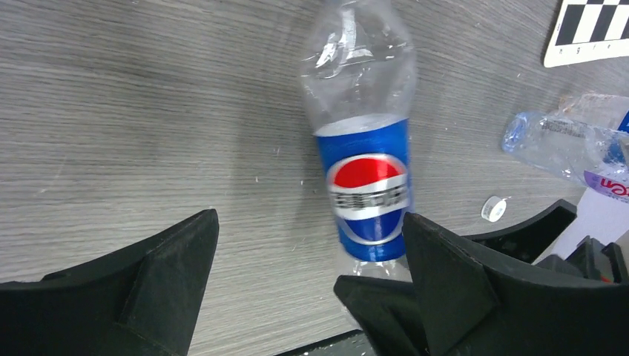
Operator: Trimming the picture strip by strip from its bottom, does the white cap at (494, 207) survive longer than the bottle at (577, 150)?
Robot: No
Operator: If I widen the canvas only on the side where the bottle at (577, 150) lies relative to the gripper, do I extend the right or left edge?
Robot: Right
Operator: From the camera's view, which side of the white cap at (494, 207), right or left, is nearer to the gripper?
Robot: Left
Operator: What sign is the bottle at (577, 150)'s horizontal offset from centre if leftward counts as positive, positive or negative?
Robot: Negative
